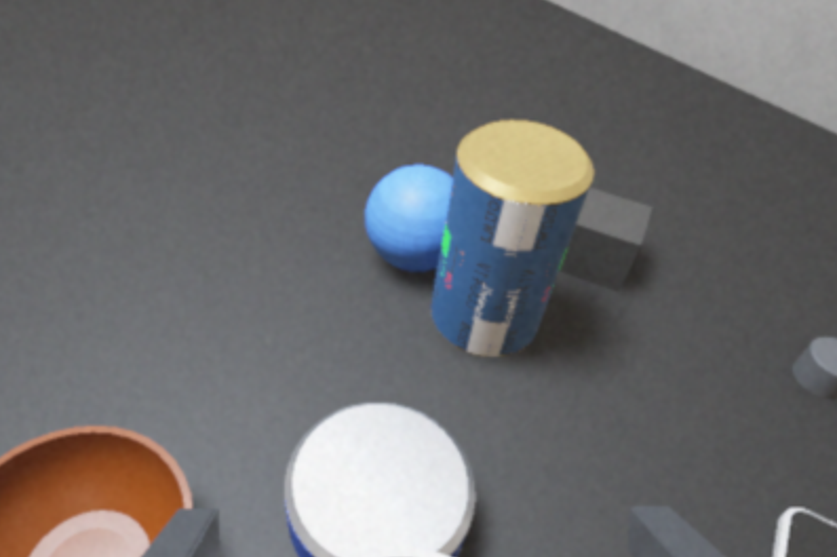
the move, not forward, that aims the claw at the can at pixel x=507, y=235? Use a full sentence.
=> To face the can at pixel x=507, y=235 head-on, the hand should translate 2 inches to the right and 3 inches up.
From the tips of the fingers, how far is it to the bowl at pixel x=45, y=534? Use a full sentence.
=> Measured from the fingertips, the bowl at pixel x=45, y=534 is 9 inches away.
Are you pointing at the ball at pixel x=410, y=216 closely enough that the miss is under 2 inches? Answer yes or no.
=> no
